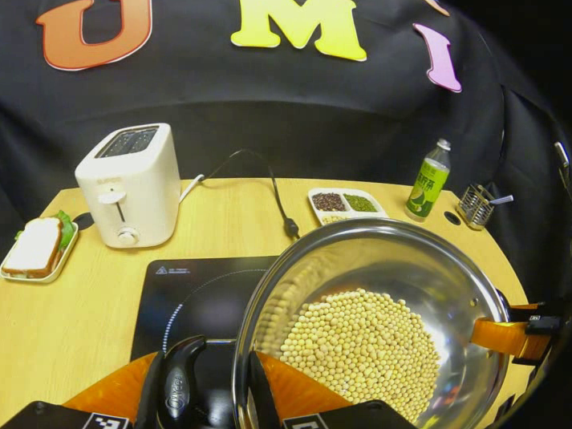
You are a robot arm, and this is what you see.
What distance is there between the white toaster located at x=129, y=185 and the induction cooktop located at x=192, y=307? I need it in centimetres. Estimated: 18.7 centimetres.
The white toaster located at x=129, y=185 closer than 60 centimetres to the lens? yes
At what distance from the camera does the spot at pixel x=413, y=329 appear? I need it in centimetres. About 20.7 centimetres.
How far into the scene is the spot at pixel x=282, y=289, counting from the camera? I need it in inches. Looks like 6.8 inches.
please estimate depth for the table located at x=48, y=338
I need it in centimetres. About 17.8 centimetres.
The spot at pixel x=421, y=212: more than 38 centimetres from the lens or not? yes
